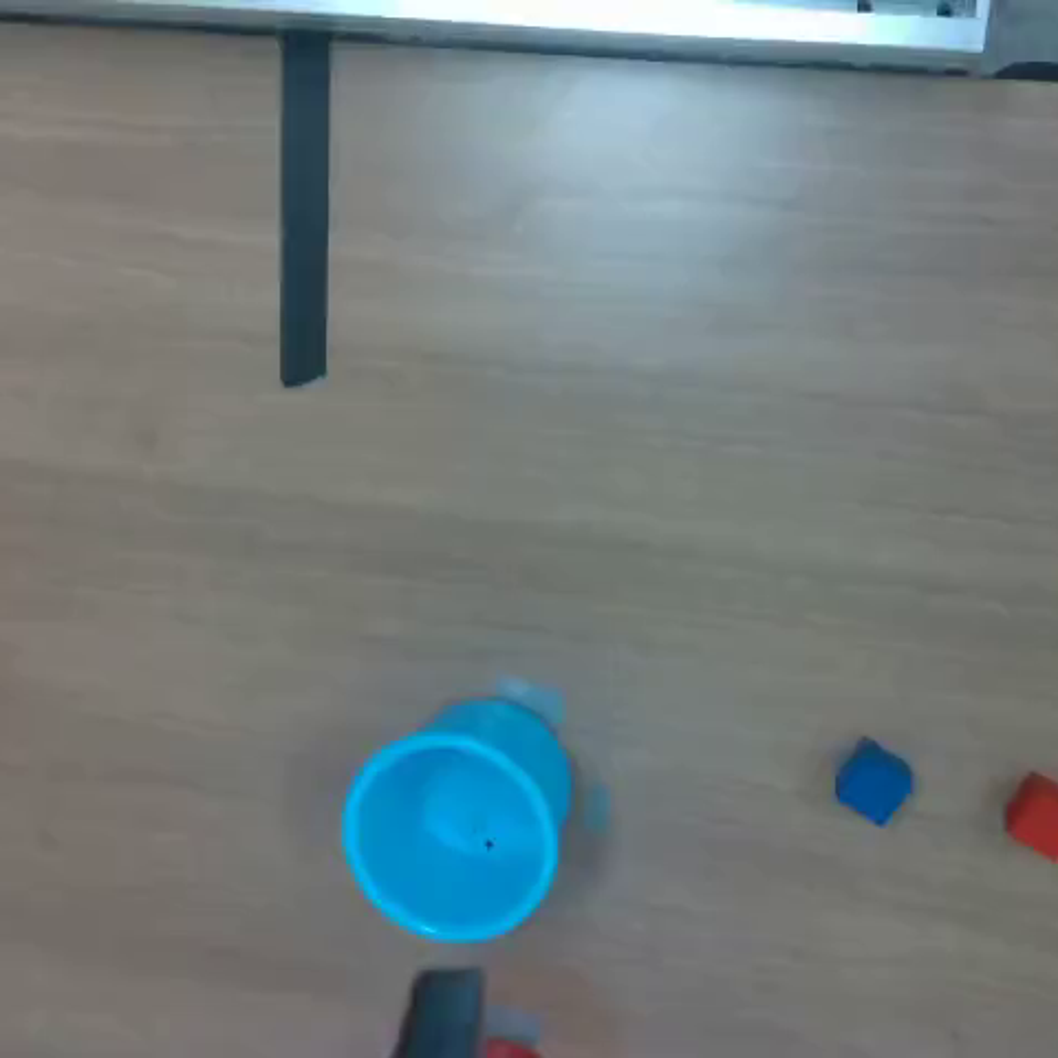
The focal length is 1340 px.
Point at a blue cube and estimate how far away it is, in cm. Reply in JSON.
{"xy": [873, 781], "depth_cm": 60.7}
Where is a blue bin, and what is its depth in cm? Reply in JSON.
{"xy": [455, 829], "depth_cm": 67.7}
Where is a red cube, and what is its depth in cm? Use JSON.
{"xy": [1045, 814], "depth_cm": 59.5}
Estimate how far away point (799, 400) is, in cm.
60.3
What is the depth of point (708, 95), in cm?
58.3
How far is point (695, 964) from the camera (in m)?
0.673
